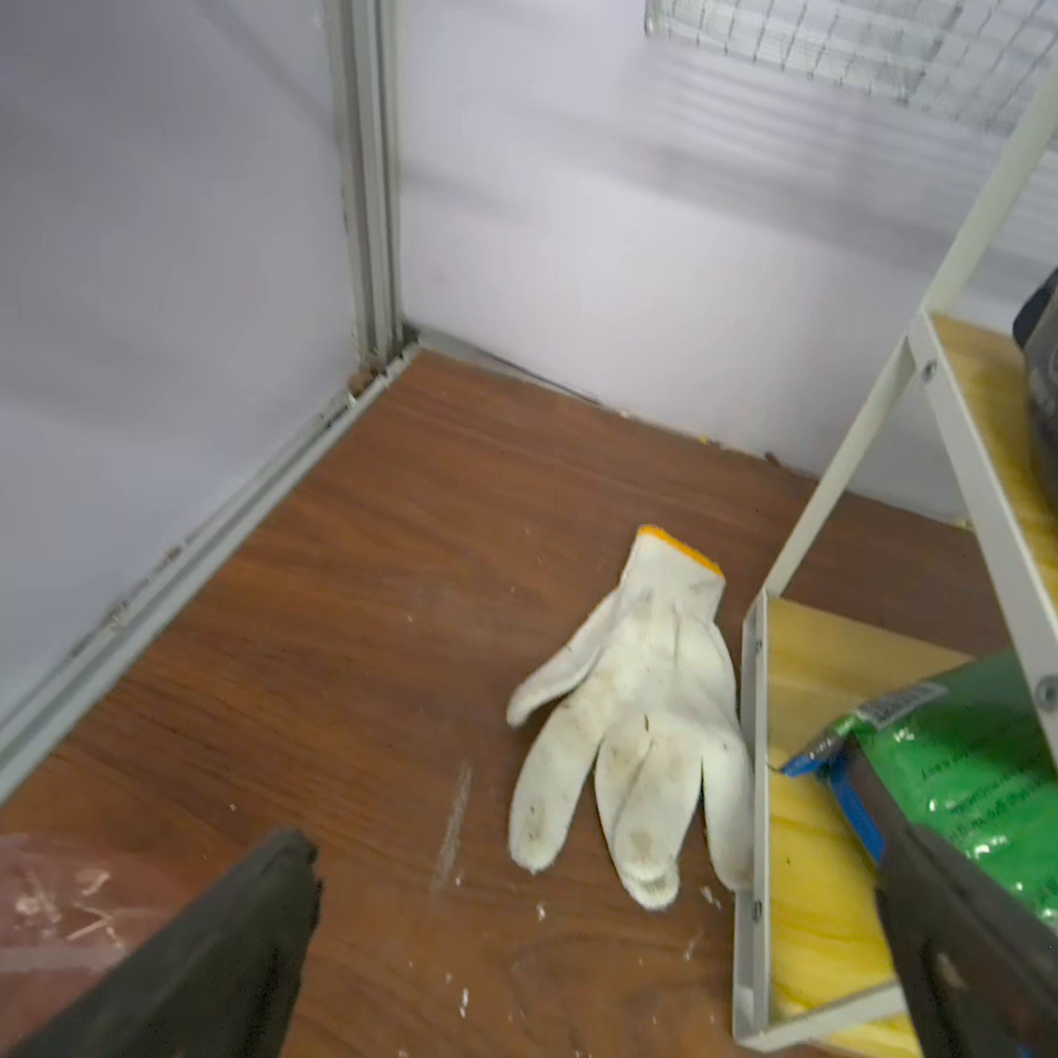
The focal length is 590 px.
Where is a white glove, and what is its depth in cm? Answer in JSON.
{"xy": [644, 666], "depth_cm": 32.6}
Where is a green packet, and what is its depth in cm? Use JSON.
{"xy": [949, 740], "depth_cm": 23.2}
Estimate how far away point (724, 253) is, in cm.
44.8
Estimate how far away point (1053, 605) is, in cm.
13.6
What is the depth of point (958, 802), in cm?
21.8
